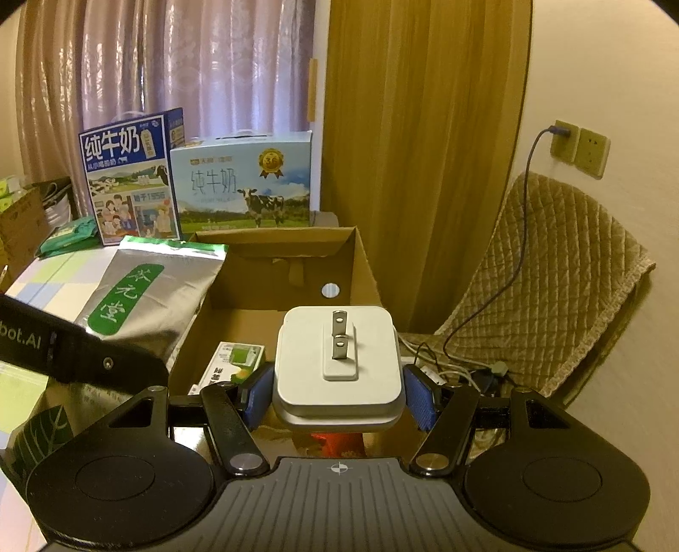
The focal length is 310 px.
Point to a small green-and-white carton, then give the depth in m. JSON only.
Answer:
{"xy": [236, 361], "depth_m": 0.329}

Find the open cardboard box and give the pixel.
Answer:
(361, 263)

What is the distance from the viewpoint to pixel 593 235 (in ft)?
1.377

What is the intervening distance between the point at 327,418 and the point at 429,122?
71.7cm

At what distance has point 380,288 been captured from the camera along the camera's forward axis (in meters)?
0.921

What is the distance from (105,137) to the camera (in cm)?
44.6

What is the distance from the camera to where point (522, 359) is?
0.594 m

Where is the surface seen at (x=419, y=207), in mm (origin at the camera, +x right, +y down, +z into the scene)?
(205, -219, 772)

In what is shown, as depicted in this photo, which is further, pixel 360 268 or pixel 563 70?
pixel 563 70

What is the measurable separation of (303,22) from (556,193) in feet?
4.114

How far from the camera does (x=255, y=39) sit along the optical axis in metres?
1.049

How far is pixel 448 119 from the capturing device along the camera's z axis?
63.5 cm

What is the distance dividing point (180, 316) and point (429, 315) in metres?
0.943

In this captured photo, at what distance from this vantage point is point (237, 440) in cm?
6.5

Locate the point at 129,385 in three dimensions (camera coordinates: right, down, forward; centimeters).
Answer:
(-7.9, 3.5, 9.7)

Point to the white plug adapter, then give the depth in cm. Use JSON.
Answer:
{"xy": [337, 364], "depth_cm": 12.6}

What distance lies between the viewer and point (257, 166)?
1.753 ft

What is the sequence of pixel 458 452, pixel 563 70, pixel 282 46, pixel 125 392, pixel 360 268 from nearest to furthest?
pixel 458 452
pixel 125 392
pixel 360 268
pixel 563 70
pixel 282 46

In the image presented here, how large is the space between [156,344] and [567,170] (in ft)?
2.473

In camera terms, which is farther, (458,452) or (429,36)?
(429,36)
